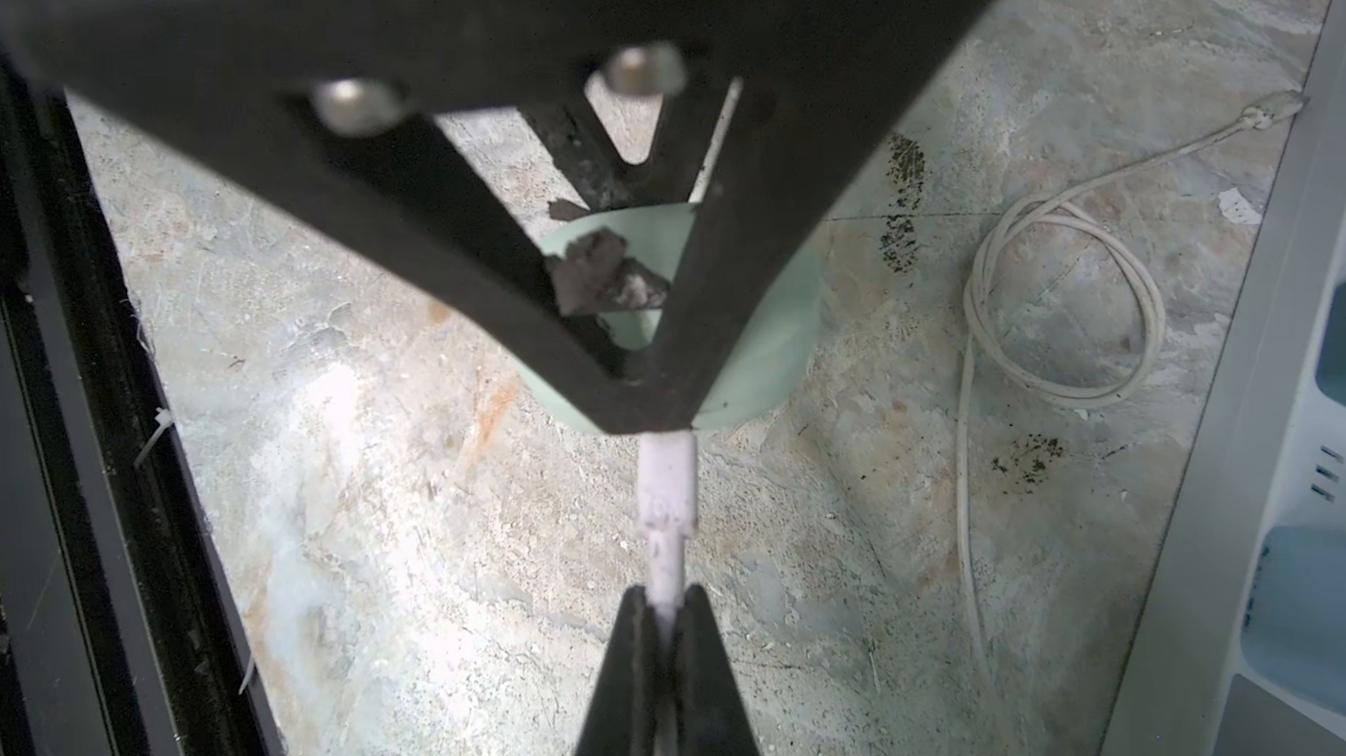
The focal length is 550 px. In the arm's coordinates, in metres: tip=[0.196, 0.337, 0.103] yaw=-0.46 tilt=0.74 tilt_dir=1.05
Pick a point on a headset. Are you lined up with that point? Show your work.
Headset: pixel (1077, 395)
Where the gripper would land, going straight down: (642, 544)
Offset right in the image ≈ 0.151 m
Offset up in the image ≈ 0.047 m
Image right, in the arm's axes = (cos(yaw), sin(yaw)) = (cos(-0.46), sin(-0.46)) = (0.896, -0.444)
Image up, in the arm's axes = (-sin(yaw), cos(yaw)) = (0.444, 0.896)
Move = offset right · image right + offset up · image up = 0.151 · (0.896, -0.444) + 0.047 · (0.444, 0.896) = (0.156, -0.025) m
Target = tip + move = (0.196, 0.337) + (0.156, -0.025) = (0.352, 0.312) m
Distance to move = √(0.156² + (-0.025)²) = 0.158 m
Lined up (within 0.02 m)? 0.158 ≥ 0.02, so no
